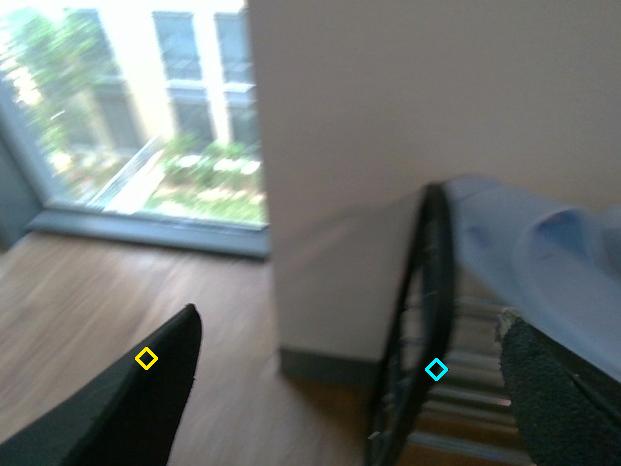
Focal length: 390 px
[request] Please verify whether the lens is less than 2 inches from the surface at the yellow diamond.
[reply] nope
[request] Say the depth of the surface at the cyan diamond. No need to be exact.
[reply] The surface at the cyan diamond sits 12 inches from the camera.
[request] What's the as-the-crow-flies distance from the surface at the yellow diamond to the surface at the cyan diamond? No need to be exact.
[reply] The distance separating the surface at the yellow diamond and the surface at the cyan diamond is roughly 11 inches.
